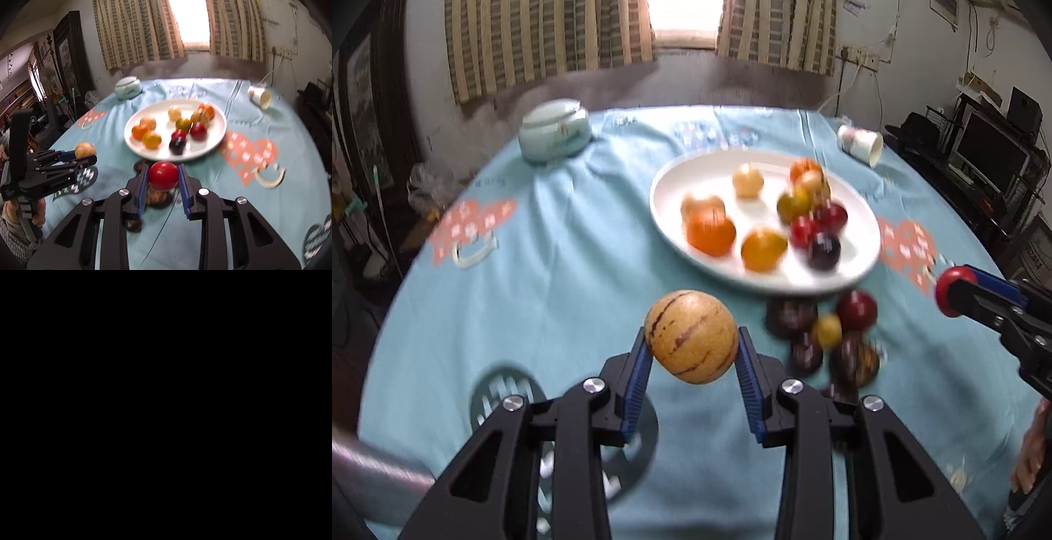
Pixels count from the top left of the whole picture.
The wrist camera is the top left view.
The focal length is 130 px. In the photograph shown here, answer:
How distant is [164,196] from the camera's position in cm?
18.5

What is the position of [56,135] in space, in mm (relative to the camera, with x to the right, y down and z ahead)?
(-1659, -6, 1443)

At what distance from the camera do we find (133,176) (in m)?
0.247

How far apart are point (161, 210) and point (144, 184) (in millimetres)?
127

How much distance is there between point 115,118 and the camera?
0.436 metres

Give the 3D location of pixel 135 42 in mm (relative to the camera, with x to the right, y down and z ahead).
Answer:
(-250, -813, 880)

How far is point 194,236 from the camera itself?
5.50 inches

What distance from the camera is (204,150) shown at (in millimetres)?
221

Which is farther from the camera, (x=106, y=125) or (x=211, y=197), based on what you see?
(x=106, y=125)

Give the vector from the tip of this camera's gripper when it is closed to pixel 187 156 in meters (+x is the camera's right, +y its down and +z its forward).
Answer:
(0.039, 0.000, 0.088)

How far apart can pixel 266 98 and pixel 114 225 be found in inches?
19.77

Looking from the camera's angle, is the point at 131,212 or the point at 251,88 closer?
the point at 131,212

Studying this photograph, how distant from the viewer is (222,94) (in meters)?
0.452

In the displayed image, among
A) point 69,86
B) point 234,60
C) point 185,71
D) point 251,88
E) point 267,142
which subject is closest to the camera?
point 267,142

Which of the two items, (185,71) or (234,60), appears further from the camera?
(185,71)

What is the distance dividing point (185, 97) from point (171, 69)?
0.747 m

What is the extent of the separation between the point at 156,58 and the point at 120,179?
0.940 m

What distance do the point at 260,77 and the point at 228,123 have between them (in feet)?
2.998

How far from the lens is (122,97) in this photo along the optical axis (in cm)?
55.9

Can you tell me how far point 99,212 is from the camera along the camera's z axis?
0.058 m

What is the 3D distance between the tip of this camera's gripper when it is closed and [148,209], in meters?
0.110

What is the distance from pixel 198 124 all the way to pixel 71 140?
0.441 metres

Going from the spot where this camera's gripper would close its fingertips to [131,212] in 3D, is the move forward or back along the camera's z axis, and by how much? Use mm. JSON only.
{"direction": "back", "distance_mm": 68}

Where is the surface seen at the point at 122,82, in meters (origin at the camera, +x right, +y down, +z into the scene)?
(-0.199, -0.252, 0.544)

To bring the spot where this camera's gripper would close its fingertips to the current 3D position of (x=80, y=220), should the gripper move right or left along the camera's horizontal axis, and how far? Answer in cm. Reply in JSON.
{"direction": "left", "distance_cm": 4.4}

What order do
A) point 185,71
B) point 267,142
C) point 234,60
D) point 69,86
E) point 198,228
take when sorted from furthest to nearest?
point 69,86 → point 185,71 → point 234,60 → point 267,142 → point 198,228

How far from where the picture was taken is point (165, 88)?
1.795 ft
